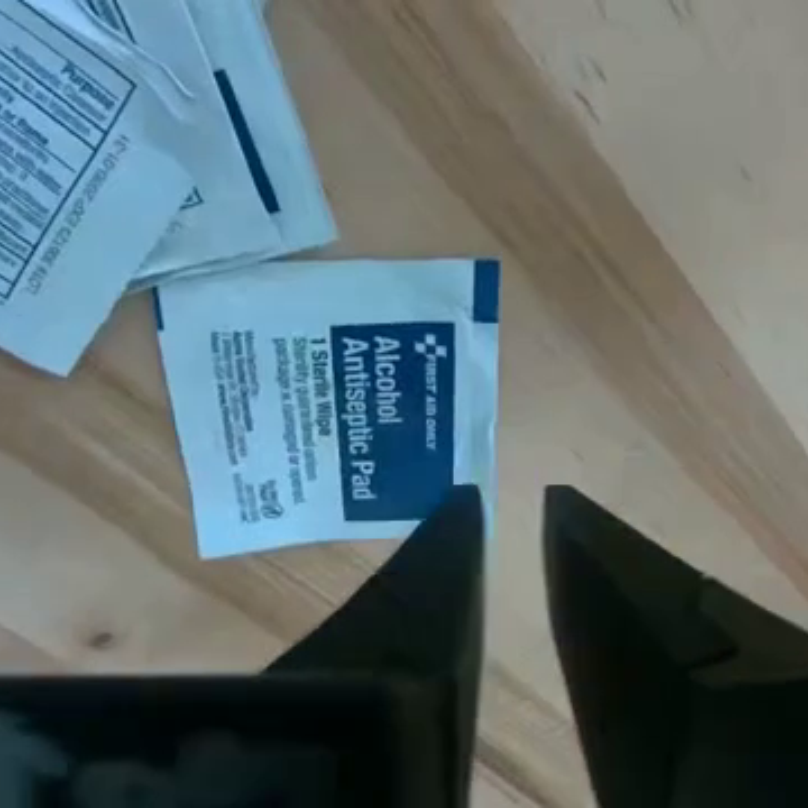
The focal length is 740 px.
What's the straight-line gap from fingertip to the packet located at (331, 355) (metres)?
0.040 metres.
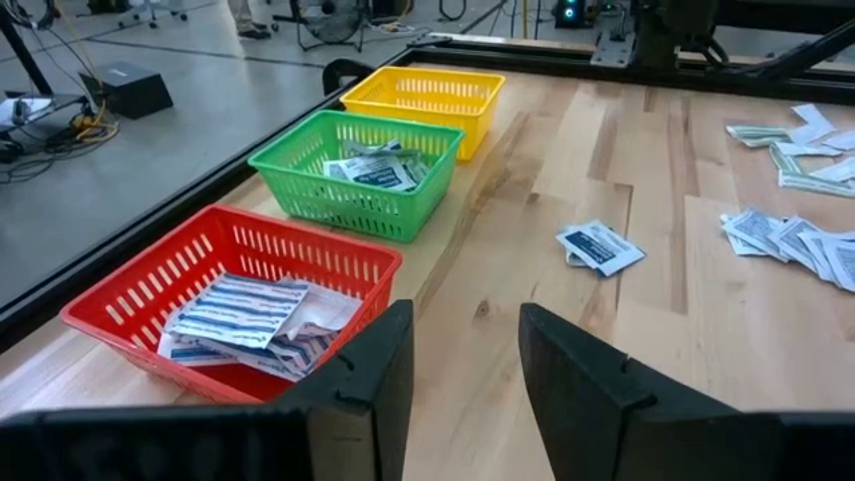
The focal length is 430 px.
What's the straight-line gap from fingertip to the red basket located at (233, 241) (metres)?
0.246 metres.
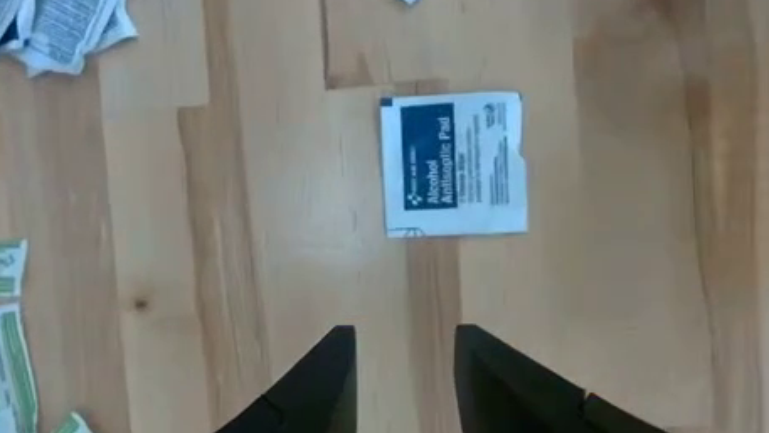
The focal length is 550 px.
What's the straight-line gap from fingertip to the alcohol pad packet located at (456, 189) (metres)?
0.100 metres.
